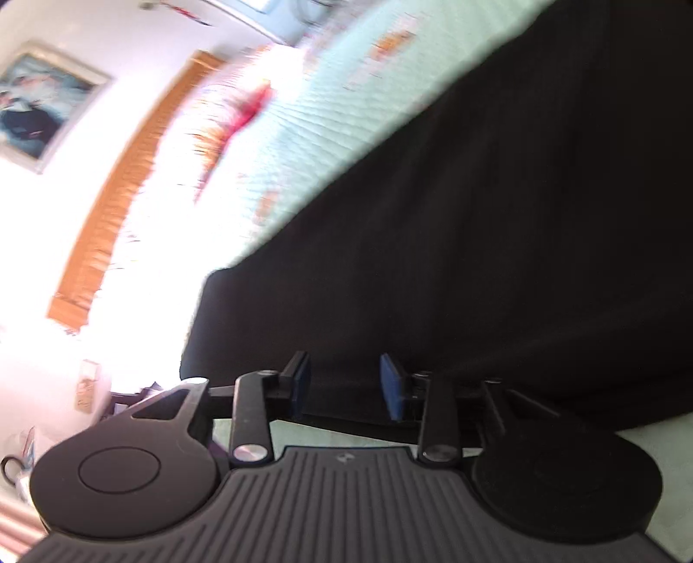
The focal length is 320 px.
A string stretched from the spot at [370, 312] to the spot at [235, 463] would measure 11.2 cm.
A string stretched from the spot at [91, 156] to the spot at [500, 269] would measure 190.9 cm.
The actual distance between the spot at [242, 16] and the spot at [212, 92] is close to 164.5 cm.
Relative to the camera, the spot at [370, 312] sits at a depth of 16.0 cm.
